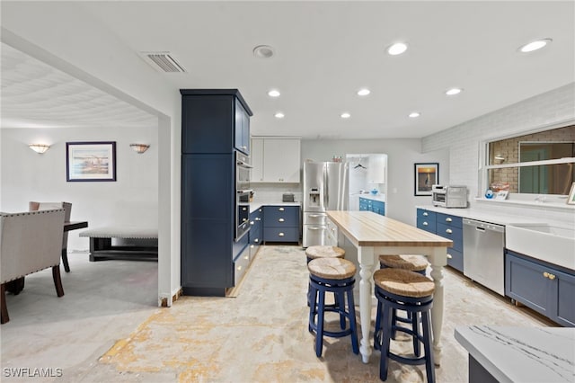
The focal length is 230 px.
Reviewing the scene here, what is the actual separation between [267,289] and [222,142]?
6.08 ft

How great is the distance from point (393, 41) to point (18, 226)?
3828 mm

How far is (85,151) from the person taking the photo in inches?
172

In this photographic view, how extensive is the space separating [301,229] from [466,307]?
336cm

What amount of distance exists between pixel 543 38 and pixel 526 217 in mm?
2291

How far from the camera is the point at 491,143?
3.69m

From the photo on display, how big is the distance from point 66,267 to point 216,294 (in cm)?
255

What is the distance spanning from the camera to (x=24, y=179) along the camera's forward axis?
438 centimetres

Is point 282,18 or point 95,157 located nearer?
point 282,18

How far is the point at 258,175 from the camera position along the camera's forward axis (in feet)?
17.1

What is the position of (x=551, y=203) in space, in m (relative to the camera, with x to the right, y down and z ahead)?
(3.11, 0.14, 2.75)

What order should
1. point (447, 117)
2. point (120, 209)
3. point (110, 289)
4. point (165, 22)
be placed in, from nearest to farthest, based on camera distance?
1. point (165, 22)
2. point (110, 289)
3. point (447, 117)
4. point (120, 209)

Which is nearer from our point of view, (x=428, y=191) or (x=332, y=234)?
(x=332, y=234)

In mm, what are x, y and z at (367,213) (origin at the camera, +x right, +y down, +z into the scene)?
(1045, 286, 3033)

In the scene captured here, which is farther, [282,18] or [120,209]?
[120,209]

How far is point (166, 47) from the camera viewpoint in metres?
1.83

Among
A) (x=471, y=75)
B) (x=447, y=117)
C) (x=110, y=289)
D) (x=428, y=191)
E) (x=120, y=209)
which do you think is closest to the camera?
(x=471, y=75)

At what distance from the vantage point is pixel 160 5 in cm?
140

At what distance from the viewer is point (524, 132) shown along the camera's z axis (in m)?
3.10

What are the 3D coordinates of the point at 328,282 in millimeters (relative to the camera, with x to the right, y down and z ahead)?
(303, 676, 1729)

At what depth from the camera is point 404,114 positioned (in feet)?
11.7

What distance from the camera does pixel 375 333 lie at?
1.80 m

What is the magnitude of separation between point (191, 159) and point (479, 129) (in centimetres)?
435
